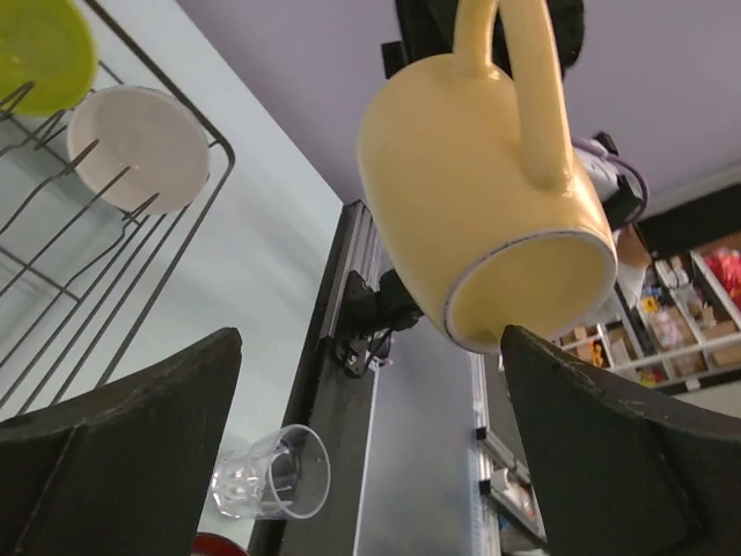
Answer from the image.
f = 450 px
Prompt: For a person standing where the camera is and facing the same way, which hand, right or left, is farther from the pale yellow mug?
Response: Left.

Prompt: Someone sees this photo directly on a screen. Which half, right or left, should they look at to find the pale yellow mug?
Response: Right.

